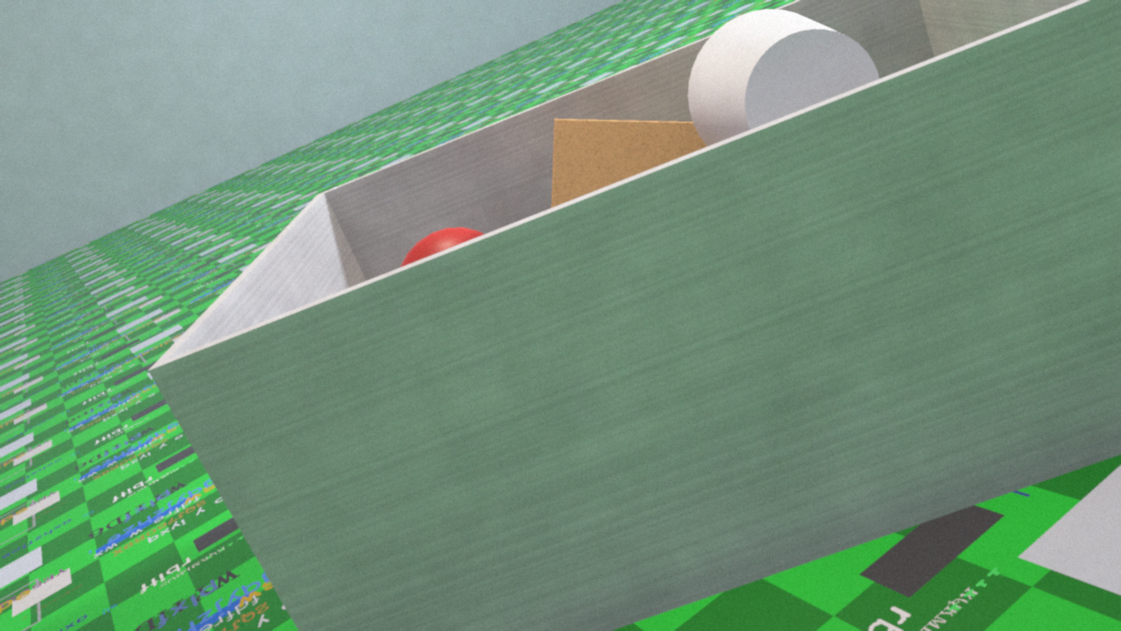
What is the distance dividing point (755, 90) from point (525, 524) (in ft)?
0.629

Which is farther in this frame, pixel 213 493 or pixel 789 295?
pixel 213 493

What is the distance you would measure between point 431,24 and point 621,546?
11.720 ft

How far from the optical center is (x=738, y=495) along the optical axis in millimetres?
385

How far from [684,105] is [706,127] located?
17.0 cm

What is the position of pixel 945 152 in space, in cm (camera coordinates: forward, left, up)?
(34.3, -13.3, 5.6)

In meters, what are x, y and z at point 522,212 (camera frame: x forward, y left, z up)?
(0.647, 0.025, 0.067)

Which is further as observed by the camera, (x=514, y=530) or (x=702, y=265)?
(x=514, y=530)

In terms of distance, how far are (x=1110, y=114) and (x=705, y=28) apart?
1887mm

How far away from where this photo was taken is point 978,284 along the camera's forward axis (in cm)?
35.9

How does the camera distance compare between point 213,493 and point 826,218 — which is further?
point 213,493

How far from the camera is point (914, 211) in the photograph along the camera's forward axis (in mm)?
350

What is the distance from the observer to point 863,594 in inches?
14.46

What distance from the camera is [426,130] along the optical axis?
7.982 feet

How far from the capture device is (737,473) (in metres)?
0.382

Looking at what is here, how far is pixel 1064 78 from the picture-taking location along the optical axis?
1.103 ft

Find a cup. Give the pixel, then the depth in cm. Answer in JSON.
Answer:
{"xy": [770, 72], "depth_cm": 38.9}

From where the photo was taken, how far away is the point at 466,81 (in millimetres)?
3339
